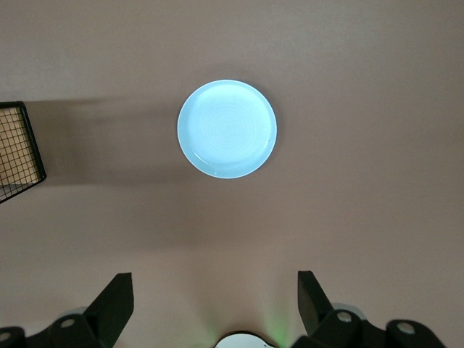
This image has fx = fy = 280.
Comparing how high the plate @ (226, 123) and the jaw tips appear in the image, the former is higher.
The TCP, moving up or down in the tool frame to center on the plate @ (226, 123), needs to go 11.4 cm up.
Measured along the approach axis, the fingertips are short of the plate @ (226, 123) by 38.3 cm.
